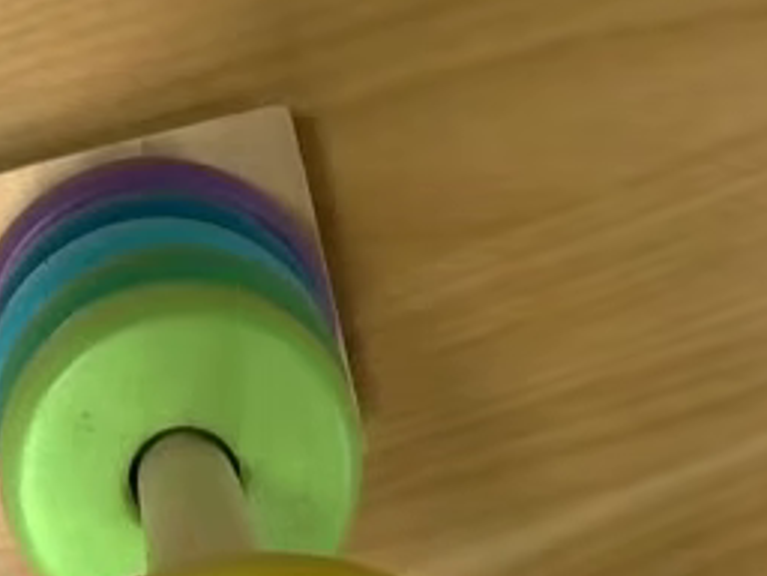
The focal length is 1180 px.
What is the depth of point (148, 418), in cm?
16.5
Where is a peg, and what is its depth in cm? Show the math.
Pixel: (199, 511)
Edges: (139, 506), (241, 485)
Span in pixels = sqrt((241 - 139)**2 + (506 - 485)**2) = 104 px
Real span ~ 1.3 cm
Depth = focal length * real span / span in pixels = 1180 * 1.3 / 104 = 14.8 cm
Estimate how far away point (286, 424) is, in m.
0.168
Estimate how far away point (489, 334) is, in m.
0.294
